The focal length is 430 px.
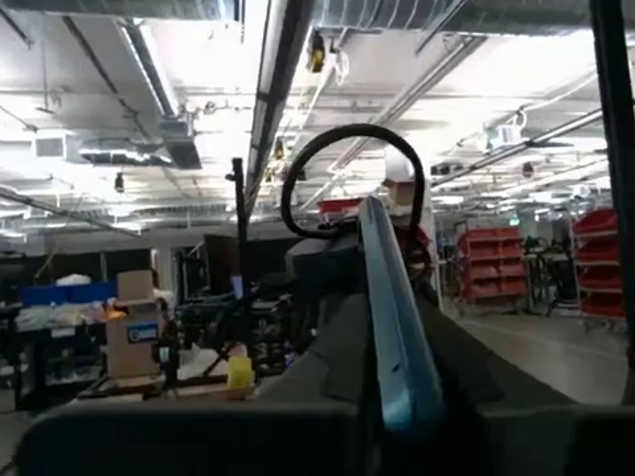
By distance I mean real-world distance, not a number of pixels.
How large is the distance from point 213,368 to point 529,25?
2.614m

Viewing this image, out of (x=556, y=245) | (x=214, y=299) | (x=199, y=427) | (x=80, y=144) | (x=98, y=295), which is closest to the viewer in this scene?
(x=199, y=427)

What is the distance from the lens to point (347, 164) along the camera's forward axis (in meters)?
5.080

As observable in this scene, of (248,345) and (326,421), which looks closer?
(326,421)

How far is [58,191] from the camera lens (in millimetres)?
4989

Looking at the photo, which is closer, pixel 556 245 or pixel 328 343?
pixel 328 343

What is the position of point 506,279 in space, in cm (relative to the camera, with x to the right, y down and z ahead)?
(239.9, 53.0, 529.5)

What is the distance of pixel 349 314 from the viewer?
9.1 cm

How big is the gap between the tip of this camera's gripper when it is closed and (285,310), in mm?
2686

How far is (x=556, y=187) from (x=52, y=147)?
224.64 inches

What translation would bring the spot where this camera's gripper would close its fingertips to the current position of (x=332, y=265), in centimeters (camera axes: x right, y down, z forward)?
(-0.5, -0.1, 19.4)

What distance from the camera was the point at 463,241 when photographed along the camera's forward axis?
5.324 m

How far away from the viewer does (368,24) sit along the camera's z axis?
236.7 cm

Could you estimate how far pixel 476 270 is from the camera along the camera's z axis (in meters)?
5.336

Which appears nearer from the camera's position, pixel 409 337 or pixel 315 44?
pixel 409 337

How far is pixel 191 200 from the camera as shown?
17.154ft

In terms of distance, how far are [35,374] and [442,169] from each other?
4.628 m

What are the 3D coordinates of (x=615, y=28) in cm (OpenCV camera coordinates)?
(43.5, -30.6, 59.5)

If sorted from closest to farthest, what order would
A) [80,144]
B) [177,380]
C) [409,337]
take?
[409,337] < [177,380] < [80,144]

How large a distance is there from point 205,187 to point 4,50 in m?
2.237

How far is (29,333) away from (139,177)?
2.160 metres

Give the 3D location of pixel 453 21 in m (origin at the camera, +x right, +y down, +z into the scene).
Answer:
(0.779, -1.241, 2.409)

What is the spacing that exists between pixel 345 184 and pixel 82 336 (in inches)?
121.22

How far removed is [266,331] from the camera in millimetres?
2512

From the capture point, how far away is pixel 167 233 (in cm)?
518.2

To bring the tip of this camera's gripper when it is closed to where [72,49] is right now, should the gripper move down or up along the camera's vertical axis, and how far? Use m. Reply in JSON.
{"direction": "up", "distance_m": 1.486}

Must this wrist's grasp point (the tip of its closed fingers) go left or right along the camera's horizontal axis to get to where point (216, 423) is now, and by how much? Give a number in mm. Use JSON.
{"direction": "left", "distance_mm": 25}
